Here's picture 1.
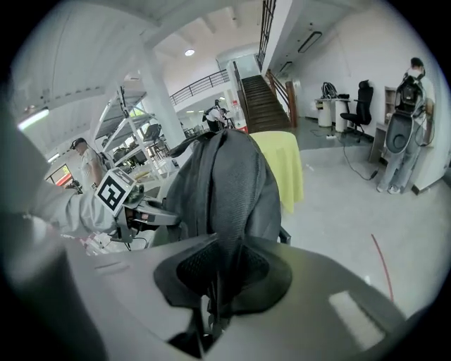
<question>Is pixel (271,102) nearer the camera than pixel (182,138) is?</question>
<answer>no</answer>
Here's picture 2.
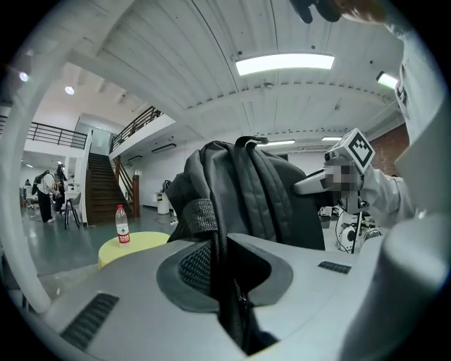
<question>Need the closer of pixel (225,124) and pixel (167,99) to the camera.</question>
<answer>pixel (167,99)</answer>
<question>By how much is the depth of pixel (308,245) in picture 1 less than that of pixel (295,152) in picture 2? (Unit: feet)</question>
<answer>12.6 feet</answer>
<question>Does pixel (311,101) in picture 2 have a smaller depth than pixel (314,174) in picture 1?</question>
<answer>no</answer>
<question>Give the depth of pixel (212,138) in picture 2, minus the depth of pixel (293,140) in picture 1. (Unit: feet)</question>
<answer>9.0 feet</answer>
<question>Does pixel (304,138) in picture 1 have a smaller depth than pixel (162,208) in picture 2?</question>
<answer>yes</answer>
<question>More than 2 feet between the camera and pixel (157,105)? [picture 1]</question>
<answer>yes</answer>
